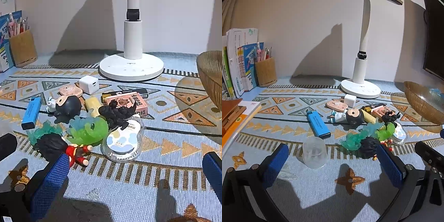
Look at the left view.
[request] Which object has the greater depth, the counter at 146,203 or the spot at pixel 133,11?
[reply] The spot at pixel 133,11
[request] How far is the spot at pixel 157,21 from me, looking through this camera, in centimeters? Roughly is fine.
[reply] About 37 cm
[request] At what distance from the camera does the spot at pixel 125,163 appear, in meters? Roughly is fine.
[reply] About 0.18 m
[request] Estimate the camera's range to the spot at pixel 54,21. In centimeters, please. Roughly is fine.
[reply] About 47 cm
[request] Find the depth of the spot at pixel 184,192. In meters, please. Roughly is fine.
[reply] About 0.14 m
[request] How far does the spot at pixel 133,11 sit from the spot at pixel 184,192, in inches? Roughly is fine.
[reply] About 15 in
